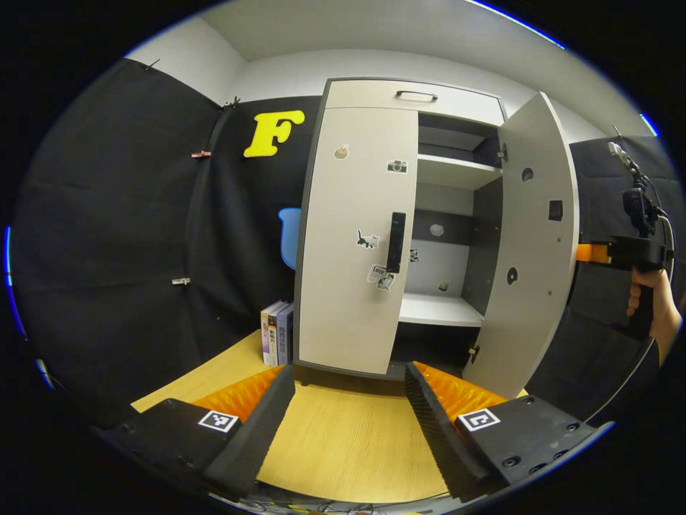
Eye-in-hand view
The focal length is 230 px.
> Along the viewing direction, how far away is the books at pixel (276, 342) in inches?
The picture puts the books at pixel (276, 342) at a depth of 28.7 inches.
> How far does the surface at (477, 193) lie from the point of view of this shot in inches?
Looking through the camera, the surface at (477, 193) is about 26.5 inches away.
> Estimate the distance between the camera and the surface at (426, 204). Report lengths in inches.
The surface at (426, 204) lies at roughly 30.1 inches from the camera.
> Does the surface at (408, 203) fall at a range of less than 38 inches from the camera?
yes
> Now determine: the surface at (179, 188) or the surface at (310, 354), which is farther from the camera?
Depth comparison of the surface at (179, 188) and the surface at (310, 354): the farther is the surface at (179, 188).
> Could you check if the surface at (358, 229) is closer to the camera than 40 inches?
yes
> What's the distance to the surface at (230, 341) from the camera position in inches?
The distance from the camera to the surface at (230, 341) is 41.5 inches.
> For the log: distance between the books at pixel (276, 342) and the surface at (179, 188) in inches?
Measured point to point, the books at pixel (276, 342) and the surface at (179, 188) are 35.1 inches apart.
